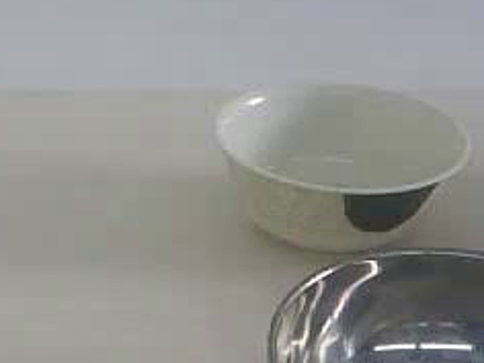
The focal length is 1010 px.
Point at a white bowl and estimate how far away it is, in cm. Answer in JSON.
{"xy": [333, 165], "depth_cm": 56.7}
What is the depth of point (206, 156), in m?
0.593
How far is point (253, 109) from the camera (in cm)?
54.8
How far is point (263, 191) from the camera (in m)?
0.481
